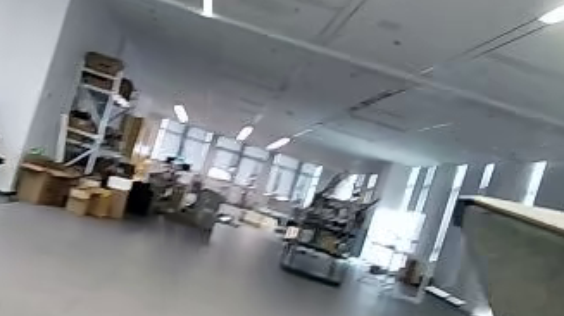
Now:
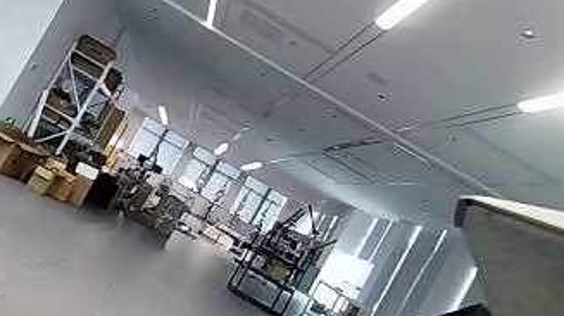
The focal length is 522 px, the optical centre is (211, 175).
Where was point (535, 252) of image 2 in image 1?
on the gripper
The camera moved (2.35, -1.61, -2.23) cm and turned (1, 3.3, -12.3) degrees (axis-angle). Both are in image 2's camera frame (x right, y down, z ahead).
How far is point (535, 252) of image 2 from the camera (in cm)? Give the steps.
In image 1: it moves with the camera, so can't triangulate
Estimated depth ≈ 7.2 cm
